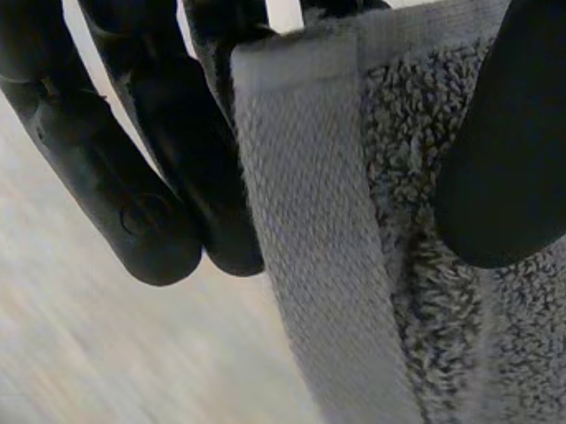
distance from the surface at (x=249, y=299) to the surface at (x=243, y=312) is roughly 1.2 cm
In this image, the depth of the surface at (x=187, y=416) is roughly 52.9 cm.
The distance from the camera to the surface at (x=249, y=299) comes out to 51.5 cm.
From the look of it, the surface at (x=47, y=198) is 55.3 cm from the camera.
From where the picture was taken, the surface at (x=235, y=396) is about 51.9 cm away.
